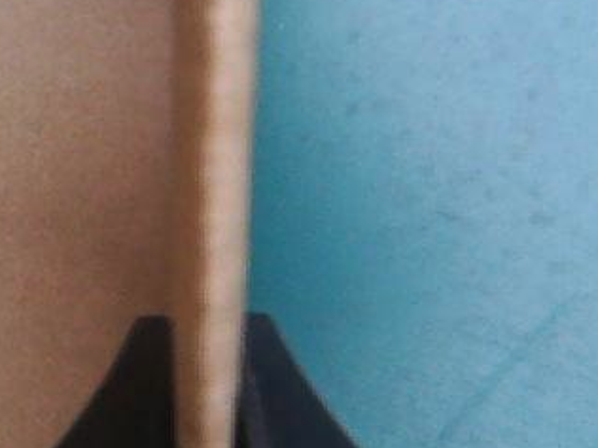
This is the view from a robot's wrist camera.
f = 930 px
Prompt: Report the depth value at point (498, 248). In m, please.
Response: 0.229

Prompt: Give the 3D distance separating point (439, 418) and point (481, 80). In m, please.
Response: 0.081

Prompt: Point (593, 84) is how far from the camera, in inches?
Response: 8.8

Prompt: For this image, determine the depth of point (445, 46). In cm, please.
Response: 22.1

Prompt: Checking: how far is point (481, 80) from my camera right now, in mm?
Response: 222

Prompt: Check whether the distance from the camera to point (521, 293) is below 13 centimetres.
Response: No.

